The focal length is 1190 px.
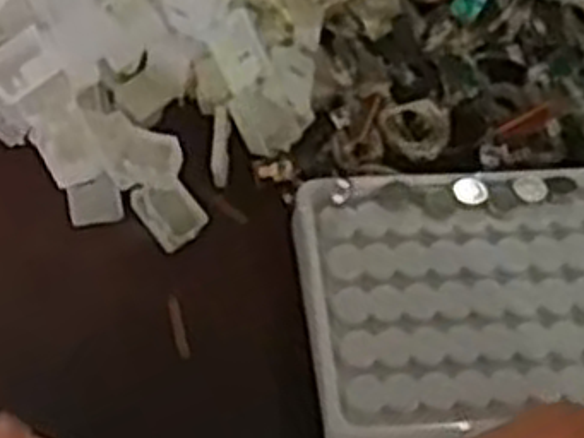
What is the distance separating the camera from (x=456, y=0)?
0.45 metres

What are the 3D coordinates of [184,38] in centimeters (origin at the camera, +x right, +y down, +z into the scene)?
(-3.9, -6.6, 43.8)

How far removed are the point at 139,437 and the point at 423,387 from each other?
0.319 ft

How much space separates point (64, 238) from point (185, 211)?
0.151 ft

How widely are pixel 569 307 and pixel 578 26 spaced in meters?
0.11

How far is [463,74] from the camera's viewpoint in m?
0.47

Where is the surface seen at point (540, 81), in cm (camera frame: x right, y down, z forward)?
(9.1, -5.1, 46.2)

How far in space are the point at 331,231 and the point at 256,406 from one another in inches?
2.60

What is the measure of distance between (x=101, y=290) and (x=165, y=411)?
0.05 metres

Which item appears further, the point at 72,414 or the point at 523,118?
the point at 523,118

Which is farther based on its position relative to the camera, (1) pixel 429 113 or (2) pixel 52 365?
(1) pixel 429 113

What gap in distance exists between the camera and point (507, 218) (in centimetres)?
43.6

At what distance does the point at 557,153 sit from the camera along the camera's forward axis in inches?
18.01

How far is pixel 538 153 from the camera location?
0.46 meters

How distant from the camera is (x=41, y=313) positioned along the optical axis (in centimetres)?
42.1

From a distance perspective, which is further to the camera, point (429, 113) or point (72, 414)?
point (429, 113)

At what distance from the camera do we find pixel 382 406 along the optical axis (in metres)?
0.40

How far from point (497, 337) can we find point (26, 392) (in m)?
0.16

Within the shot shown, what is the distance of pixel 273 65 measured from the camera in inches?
17.68

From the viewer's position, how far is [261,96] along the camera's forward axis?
0.45 metres

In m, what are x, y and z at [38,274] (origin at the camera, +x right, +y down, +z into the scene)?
(-0.092, 0.020, 0.427)
